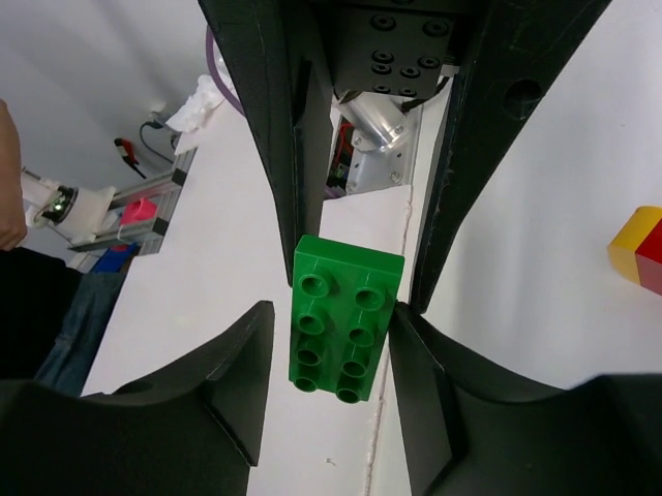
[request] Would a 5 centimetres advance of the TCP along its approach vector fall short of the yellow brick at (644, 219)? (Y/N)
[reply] Y
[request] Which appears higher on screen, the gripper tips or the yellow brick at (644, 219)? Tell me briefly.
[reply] The yellow brick at (644, 219) is higher in the picture.
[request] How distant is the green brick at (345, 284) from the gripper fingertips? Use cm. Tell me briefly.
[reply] 3.3 centimetres.
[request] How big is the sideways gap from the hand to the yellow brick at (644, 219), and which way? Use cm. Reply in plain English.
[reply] Roughly 19.2 centimetres to the right for the yellow brick at (644, 219).
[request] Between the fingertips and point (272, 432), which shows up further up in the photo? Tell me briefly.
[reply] The fingertips are further up in the photo.
